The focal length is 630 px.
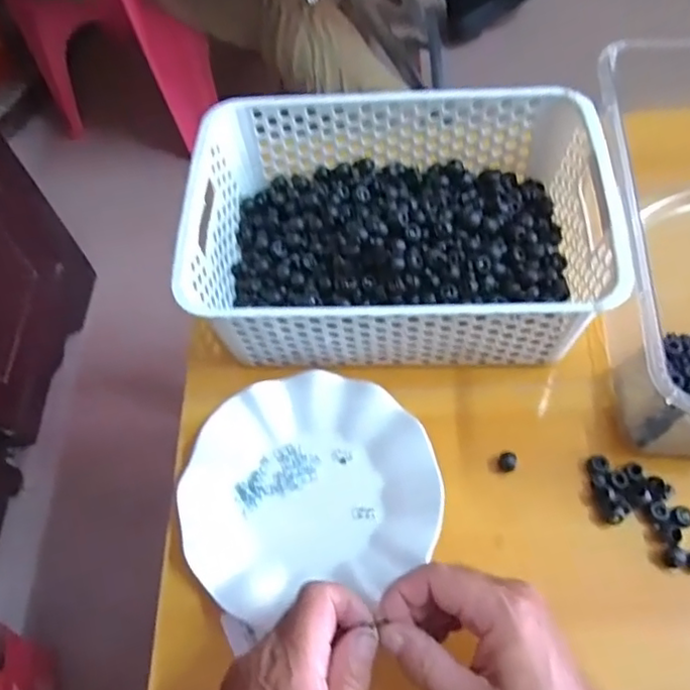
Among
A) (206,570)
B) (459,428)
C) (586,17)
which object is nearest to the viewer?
(206,570)

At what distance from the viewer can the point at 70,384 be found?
107.2cm

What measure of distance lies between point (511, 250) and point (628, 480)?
0.195 metres

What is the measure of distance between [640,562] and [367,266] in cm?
29.0

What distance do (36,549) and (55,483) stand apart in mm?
104

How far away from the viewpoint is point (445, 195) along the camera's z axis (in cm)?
53.5

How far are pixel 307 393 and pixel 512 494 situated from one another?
0.172 meters

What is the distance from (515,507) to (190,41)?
3.370ft

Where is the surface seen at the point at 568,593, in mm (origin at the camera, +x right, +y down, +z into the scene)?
(157, 175, 444)

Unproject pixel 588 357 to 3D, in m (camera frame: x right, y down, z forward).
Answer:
(0.197, 0.010, 0.510)

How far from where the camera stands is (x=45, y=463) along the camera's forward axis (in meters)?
1.018

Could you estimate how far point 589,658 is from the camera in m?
0.427

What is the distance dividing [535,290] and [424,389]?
0.384ft

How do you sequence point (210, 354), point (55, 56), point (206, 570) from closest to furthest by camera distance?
1. point (206, 570)
2. point (210, 354)
3. point (55, 56)

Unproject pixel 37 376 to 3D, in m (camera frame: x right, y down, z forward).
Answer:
(-0.480, 0.050, 0.987)

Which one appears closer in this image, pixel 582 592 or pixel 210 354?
pixel 582 592

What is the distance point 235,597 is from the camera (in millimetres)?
427

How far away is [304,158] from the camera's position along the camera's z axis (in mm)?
560

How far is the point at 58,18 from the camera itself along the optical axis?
46.47 inches

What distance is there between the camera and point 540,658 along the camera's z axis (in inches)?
12.39

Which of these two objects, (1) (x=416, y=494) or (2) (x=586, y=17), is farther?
(2) (x=586, y=17)

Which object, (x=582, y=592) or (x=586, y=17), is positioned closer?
(x=582, y=592)

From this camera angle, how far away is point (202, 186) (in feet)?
1.609
